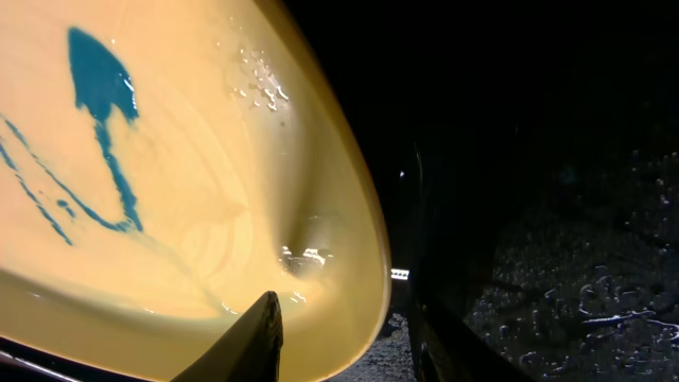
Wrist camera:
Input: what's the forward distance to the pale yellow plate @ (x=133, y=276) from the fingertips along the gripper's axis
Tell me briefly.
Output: Approx. 33 millimeters.
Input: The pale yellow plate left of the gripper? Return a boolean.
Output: True
